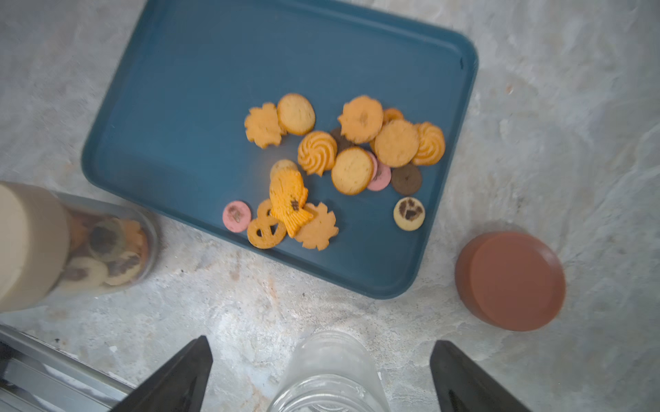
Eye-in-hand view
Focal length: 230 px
Input: In which direction, right or left, would the brown lid seen at (510, 282) travel across the frame if it were brought toward the middle? Answer in JSON.
Output: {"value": "left"}
Input: Going from the bottom of the image toward the top, which do you get to later: the brown lid seen at (510, 282) or the cookies seen at (356, 153)? Answer in JSON.
Output: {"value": "the cookies"}
Input: Scanned at equal distance, which of the brown lid seen at (510, 282) or the cookies seen at (356, 153) would fill more pixels of a time-of-flight sensor's image? Answer in JSON.
Output: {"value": "the brown lid"}
